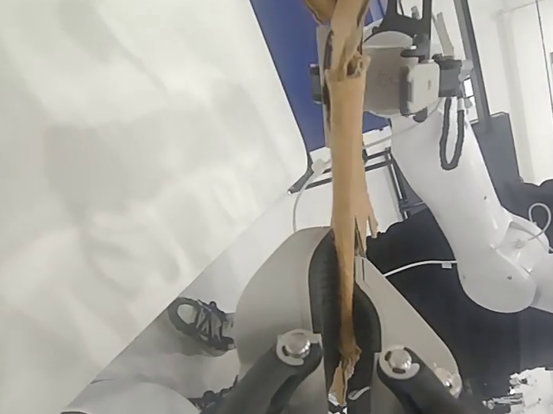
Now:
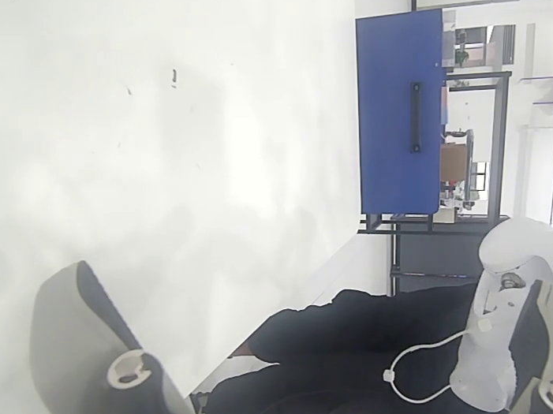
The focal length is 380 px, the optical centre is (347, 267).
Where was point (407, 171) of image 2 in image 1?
hidden
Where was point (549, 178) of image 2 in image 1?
[539, 60]
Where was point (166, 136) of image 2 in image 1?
out of view
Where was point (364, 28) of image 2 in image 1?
out of view
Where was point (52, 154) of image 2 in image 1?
out of view
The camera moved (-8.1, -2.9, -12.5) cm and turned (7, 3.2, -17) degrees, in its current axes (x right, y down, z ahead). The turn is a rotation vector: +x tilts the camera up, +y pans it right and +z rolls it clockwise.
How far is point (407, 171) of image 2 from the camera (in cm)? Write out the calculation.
In image 1: hidden, so can't triangulate
Estimated depth ~ 81.0 cm
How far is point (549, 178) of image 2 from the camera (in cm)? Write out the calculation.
In image 1: (539, 60)
Lens distortion: too large to triangulate
Estimated depth ~ 758.4 cm
